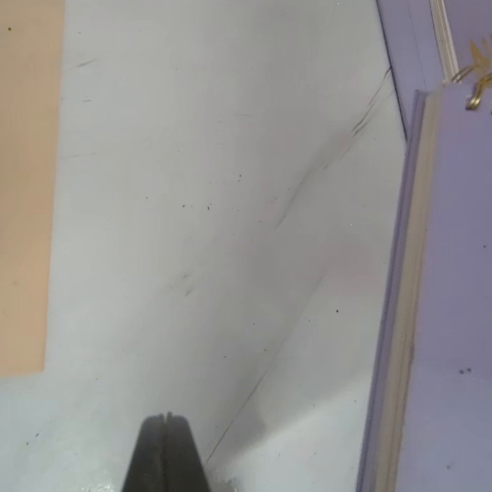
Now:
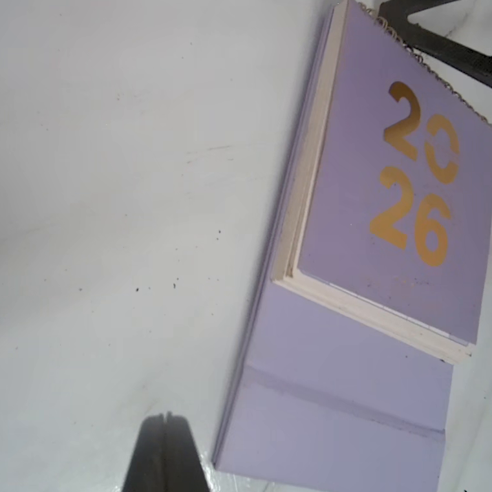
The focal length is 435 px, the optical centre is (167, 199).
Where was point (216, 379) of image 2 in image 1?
[235, 282]
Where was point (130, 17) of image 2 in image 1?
[187, 13]
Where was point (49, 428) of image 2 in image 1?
[123, 290]
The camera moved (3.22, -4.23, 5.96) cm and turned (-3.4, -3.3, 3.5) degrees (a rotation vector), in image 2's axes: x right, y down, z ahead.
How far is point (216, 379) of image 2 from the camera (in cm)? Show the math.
In image 1: (235, 282)
Lens distortion: small, but non-square pixels can throw off triangulation
Estimated depth ≈ 17.5 cm
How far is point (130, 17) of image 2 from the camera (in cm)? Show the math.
In image 1: (187, 13)
Lens distortion: small, but non-square pixels can throw off triangulation
Estimated depth ≈ 16.9 cm
